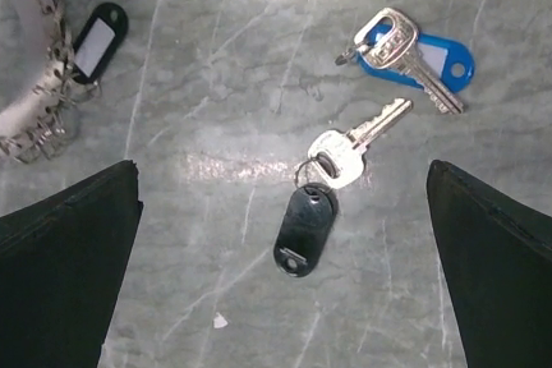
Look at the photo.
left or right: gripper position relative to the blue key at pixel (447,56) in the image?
left
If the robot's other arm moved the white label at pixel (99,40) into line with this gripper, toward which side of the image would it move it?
right
